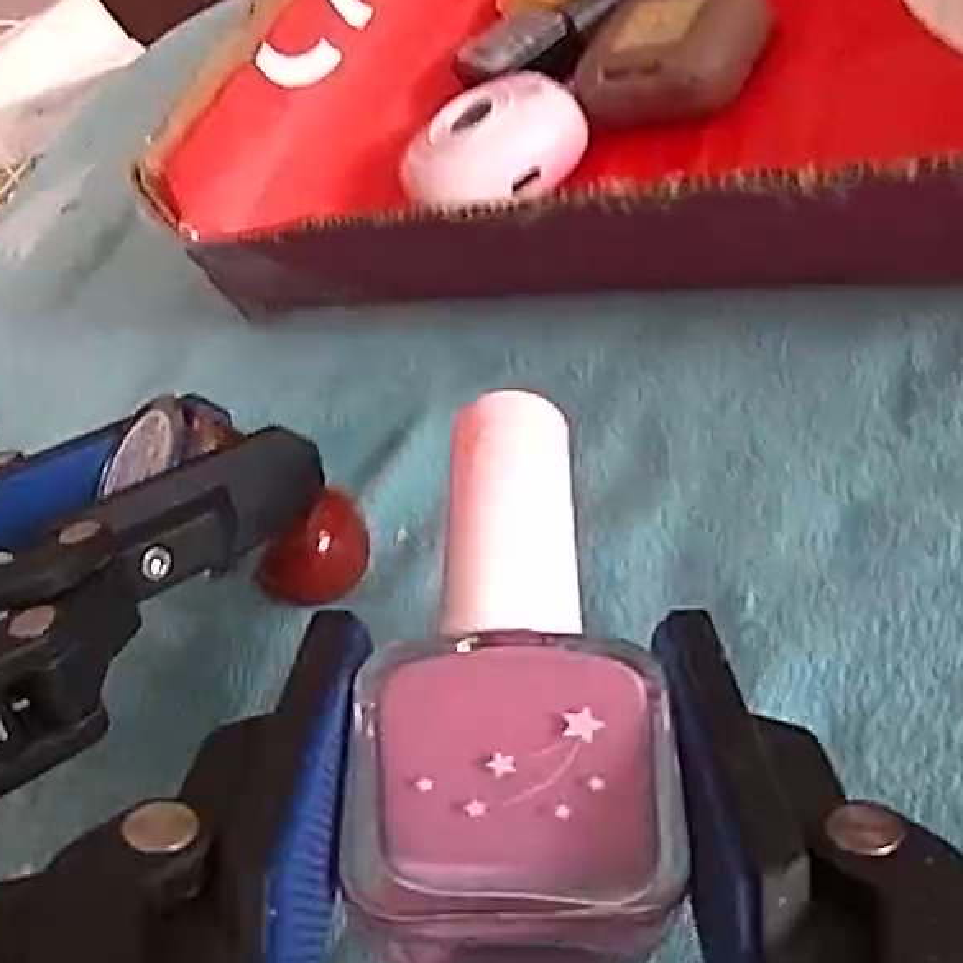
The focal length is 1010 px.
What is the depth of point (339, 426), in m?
0.25
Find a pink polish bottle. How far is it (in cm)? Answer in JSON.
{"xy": [516, 806], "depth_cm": 9.3}
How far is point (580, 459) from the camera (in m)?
0.20
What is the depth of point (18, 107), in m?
0.79
